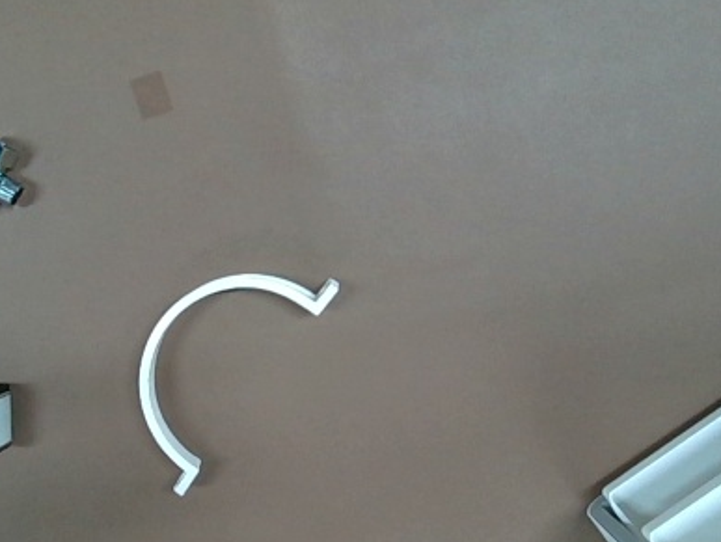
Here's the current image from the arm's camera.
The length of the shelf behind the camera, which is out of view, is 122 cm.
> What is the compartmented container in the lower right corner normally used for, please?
Holding or sorting items
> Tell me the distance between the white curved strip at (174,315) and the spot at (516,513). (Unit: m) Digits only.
0.309
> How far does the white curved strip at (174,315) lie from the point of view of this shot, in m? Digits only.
0.520
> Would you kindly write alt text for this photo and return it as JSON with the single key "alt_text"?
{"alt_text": "Overhead view of a C-shaped piece with bent ends on a plain surface, with other objects partly visible at the left edge and lower right corner."}
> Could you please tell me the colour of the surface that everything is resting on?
Brown
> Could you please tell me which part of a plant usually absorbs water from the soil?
The roots
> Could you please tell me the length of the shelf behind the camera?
122 cm
